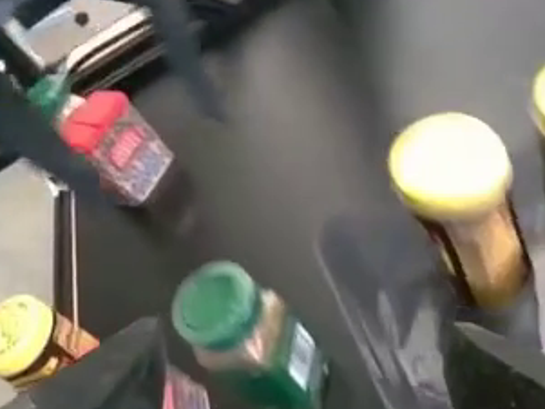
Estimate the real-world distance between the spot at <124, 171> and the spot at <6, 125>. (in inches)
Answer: ~11.7 in
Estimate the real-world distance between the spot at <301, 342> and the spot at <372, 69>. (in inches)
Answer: ~11.0 in
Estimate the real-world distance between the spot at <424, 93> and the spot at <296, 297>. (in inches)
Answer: ~7.6 in
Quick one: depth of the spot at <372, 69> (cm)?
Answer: Around 51.0 cm.
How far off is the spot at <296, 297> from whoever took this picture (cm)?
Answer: Maybe 39.7 cm.
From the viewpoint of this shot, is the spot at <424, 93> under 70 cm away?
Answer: yes
